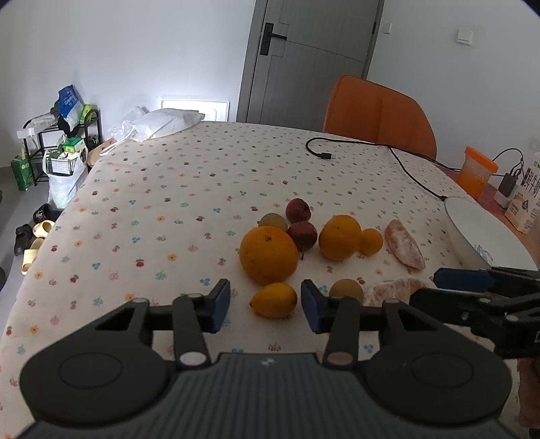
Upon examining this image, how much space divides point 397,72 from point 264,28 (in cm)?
87.7

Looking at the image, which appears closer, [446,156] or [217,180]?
[217,180]

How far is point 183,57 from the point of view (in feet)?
4.180

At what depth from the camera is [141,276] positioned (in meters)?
0.162

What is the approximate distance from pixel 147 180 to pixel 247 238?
16.2cm

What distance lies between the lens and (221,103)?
59.26 inches

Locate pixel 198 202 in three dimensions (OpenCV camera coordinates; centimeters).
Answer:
(-6.9, -2.3, 24.5)

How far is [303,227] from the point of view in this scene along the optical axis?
20.6cm

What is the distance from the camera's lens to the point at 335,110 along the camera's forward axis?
65.7cm

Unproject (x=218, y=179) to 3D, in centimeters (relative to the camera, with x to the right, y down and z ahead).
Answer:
(-5.7, -5.3, 28.6)

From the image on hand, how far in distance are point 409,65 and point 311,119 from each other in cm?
81.7

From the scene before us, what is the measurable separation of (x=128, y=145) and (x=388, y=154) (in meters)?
0.536

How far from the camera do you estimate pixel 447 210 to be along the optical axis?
0.254 m

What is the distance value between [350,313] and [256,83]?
168.6 cm

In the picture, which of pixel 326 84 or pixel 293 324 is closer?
pixel 293 324

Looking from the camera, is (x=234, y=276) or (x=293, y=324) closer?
(x=293, y=324)

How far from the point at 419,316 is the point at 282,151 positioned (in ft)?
1.161

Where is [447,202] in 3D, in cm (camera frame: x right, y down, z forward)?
(24.8, -3.2, 28.1)

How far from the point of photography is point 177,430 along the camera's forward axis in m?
0.033

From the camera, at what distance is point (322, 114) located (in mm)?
1675

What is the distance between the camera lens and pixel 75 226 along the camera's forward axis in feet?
0.598

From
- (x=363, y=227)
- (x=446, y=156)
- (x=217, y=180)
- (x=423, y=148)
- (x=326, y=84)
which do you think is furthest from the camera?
(x=326, y=84)

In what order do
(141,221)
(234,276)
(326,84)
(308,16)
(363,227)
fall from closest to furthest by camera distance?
(234,276) → (141,221) → (363,227) → (308,16) → (326,84)
